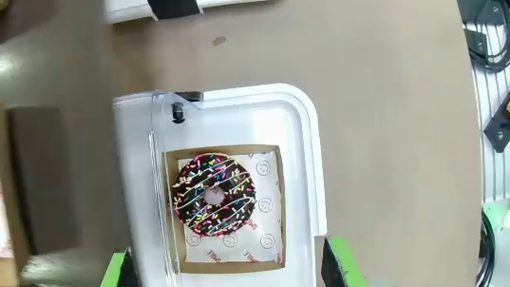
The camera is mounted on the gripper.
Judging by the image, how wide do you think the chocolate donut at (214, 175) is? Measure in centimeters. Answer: Close to 9.3 cm.
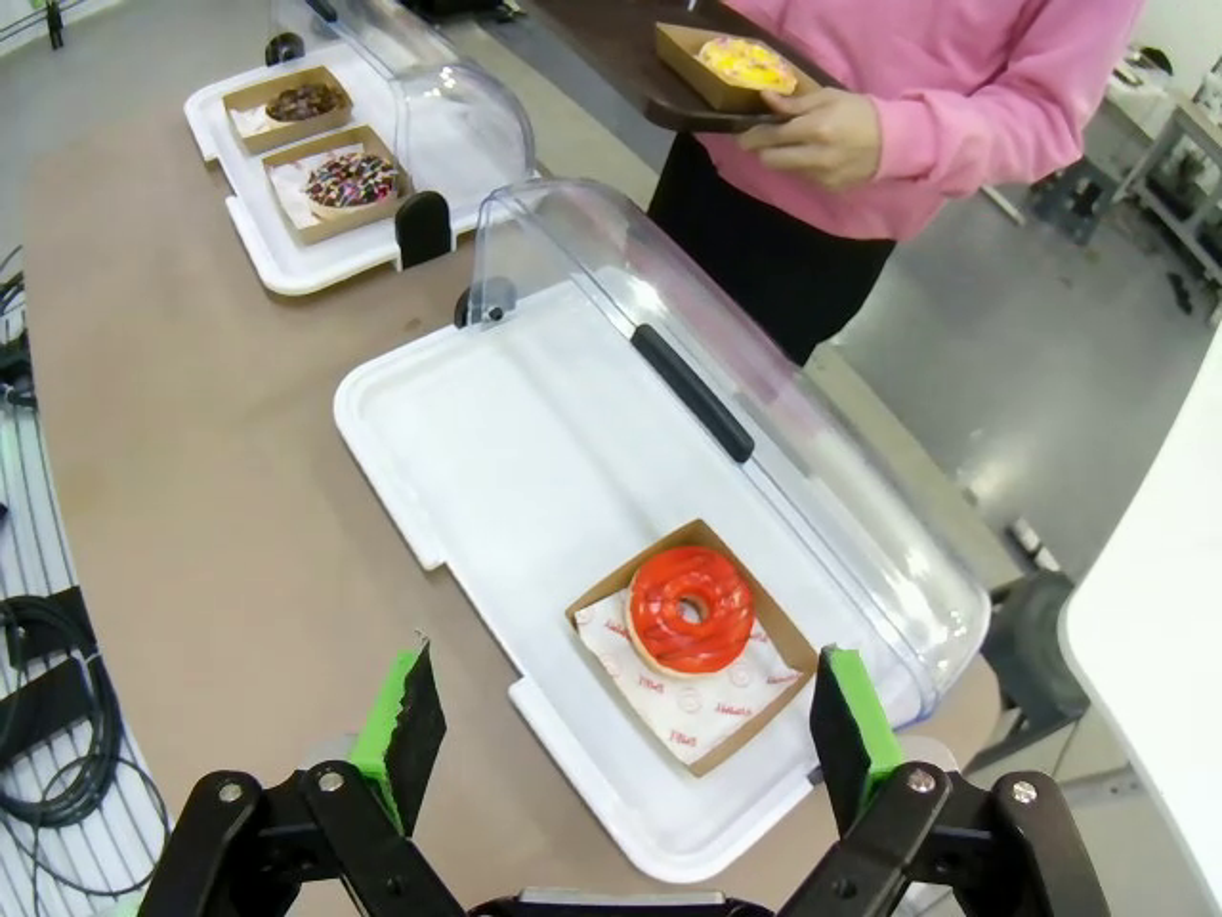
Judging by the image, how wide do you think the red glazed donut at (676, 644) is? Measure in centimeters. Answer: Close to 8.9 cm.
